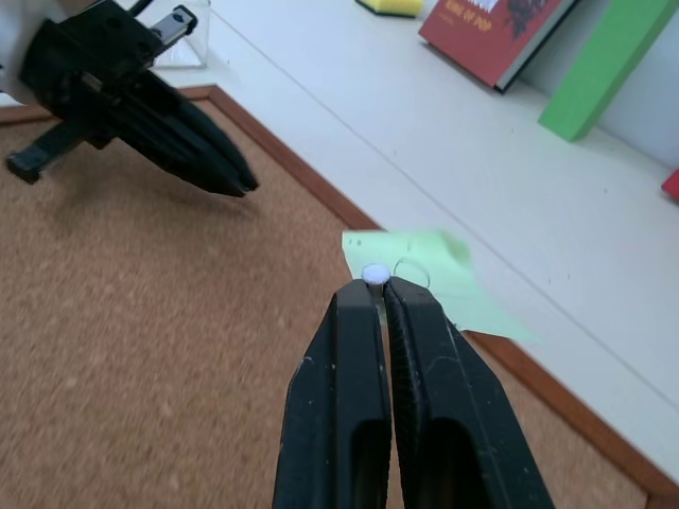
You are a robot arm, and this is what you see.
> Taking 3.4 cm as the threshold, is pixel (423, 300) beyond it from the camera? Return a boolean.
true
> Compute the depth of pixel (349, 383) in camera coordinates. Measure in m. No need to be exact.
0.06 m
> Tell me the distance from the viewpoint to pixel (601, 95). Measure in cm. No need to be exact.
45 cm
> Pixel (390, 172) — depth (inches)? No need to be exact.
13 in
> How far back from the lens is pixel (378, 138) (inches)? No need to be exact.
15 in
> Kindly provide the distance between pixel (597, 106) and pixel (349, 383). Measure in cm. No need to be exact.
53 cm
